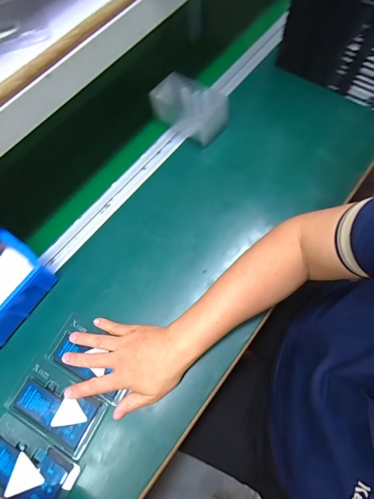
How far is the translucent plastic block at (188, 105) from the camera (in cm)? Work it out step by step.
Edges: (151, 89), (225, 126)
Physical span ≈ 15.1 cm
Span in pixels = sqrt((225 - 151)^2 + (126 - 89)^2) = 83 px
Focal length ≈ 280 px
Depth = focal length * physical span / span in pixels = 280 * 15.1 / 83 = 50.9 cm
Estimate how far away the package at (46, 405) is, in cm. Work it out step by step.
Edges: (21, 383), (94, 433)
Physical span ≈ 11.6 cm
Span in pixels = sqrt((94 - 21)^2 + (433 - 383)^2) = 88 px
Depth = focal length * physical span / span in pixels = 280 * 11.6 / 88 = 36.9 cm
